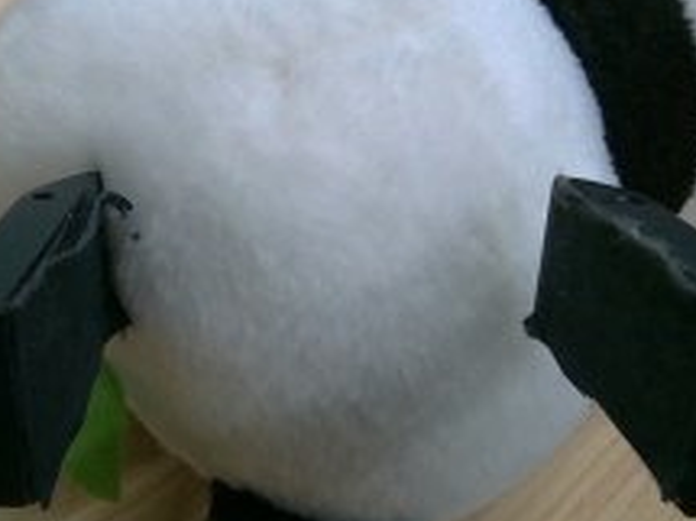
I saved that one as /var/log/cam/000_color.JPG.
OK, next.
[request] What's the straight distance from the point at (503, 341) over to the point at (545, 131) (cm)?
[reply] 3.7 centimeters
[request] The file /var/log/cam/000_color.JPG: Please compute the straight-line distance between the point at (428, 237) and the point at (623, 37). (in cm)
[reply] 6.0 centimeters
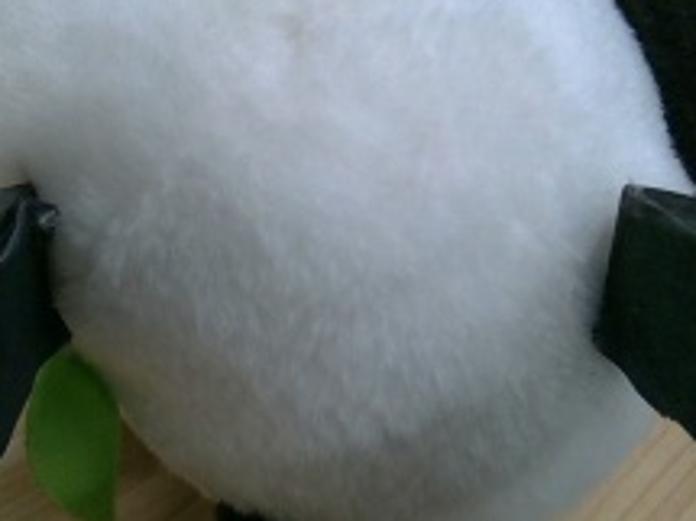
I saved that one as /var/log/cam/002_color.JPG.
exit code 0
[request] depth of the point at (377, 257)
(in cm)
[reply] 8.8 centimeters
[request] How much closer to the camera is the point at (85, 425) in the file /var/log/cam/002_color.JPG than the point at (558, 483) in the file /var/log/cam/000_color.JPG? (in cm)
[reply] 9.2 centimeters
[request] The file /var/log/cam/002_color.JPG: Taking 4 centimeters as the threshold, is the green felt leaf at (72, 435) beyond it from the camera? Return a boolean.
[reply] True
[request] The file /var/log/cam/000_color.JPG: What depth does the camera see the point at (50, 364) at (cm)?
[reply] 7.4 centimeters
